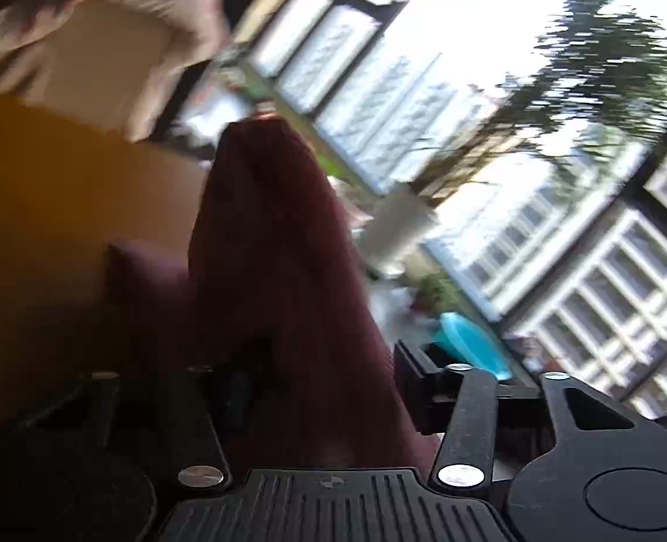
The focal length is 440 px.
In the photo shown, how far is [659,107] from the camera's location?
144.2cm

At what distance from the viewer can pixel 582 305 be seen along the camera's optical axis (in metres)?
1.800

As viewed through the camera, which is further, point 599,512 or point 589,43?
point 589,43

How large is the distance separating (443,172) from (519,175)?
1.355ft

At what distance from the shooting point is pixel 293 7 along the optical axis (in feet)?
11.005

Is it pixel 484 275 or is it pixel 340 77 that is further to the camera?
pixel 340 77

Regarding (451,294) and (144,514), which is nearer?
(144,514)

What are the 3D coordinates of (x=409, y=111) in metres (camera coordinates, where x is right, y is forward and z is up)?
(0.460, 2.498, 0.949)

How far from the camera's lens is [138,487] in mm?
56

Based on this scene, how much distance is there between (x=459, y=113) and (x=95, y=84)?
80.11 inches

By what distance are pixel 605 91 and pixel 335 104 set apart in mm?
1824

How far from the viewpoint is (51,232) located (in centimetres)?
24.4

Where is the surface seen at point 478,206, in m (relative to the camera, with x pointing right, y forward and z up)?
(0.726, 2.106, 0.317)

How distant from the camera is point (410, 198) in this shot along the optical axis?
1894 mm

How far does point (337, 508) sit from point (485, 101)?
233.2 cm

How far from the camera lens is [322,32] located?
306.3 cm

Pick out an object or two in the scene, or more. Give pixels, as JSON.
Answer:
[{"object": "big window", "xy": [501, 14]}]

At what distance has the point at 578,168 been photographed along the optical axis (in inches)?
68.79
